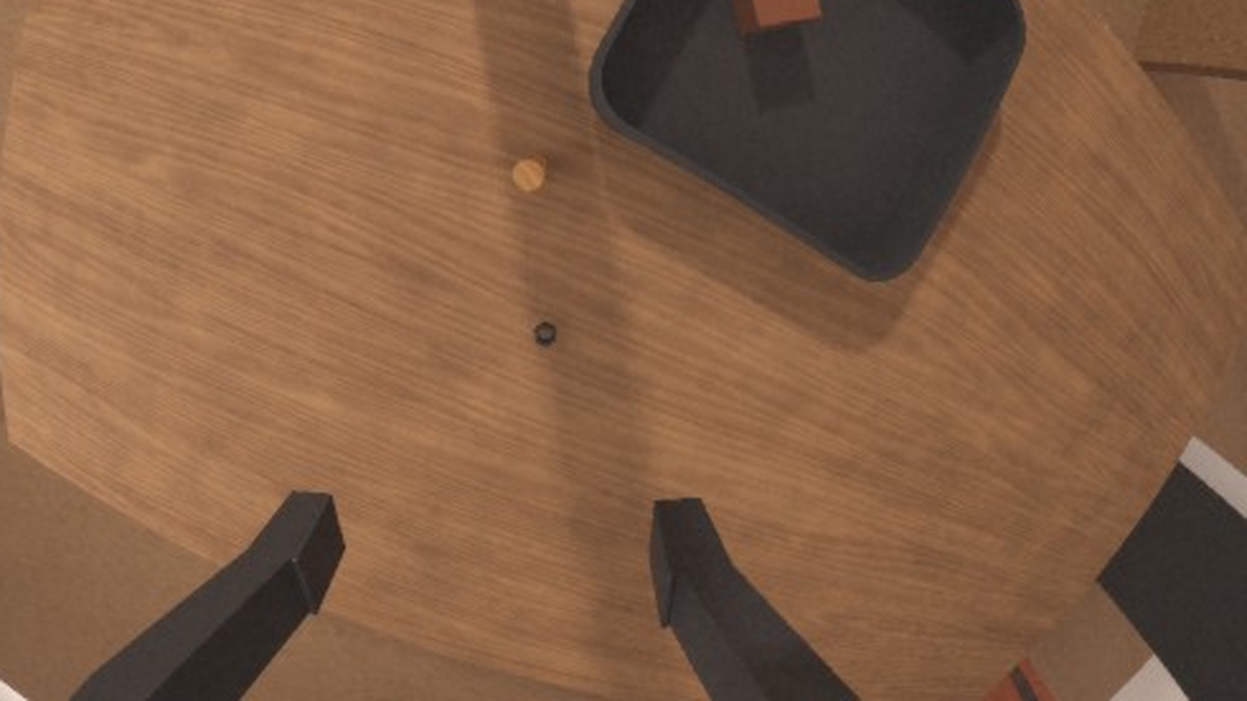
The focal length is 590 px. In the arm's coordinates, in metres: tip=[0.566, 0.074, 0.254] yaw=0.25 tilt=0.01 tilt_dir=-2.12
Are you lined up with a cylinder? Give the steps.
Cylinder: at (529, 173)
Where the gripper would land: (545, 229)
Offset right in the picture ≈ -0.007 m
Offset up in the picture ≈ 0.046 m
Picture right, in the arm's axes = (cos(yaw), sin(yaw)) = (cos(0.25), sin(0.25)) = (0.969, 0.247)
Picture up, in the arm's axes = (-sin(yaw), cos(yaw)) = (-0.247, 0.969)
Move = offset right × picture right + offset up × picture up = -0.007 × (0.969, 0.247) + 0.046 × (-0.247, 0.969) = (-0.018, 0.043) m
New position = tip + move = (0.566, 0.074) + (-0.018, 0.043) = (0.548, 0.117) m
Distance to move = √((-0.018)² + 0.043²) = 0.047 m
Lined up (within 0.02 m)? 0.047 ≥ 0.02, so no
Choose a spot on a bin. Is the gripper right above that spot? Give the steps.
Bin: at (831, 87)
Where the gripper would land: (545, 229)
Offset right in the picture ≈ 0.211 m
Offset up in the picture ≈ 0.112 m
Picture right, in the arm's axes = (cos(yaw), sin(yaw)) = (cos(0.25), sin(0.25)) = (0.969, 0.247)
Picture up, in the arm's axes = (-sin(yaw), cos(yaw)) = (-0.247, 0.969)
Move = offset right × picture right + offset up × picture up = 0.211 × (0.969, 0.247) + 0.112 × (-0.247, 0.969) = (0.177, 0.161) m
New position = tip + move = (0.566, 0.074) + (0.177, 0.161) = (0.743, 0.235) m
Distance to move = √(0.177² + 0.161²) = 0.239 m
Lined up (within 0.02 m)? 0.239 ≥ 0.02, so no
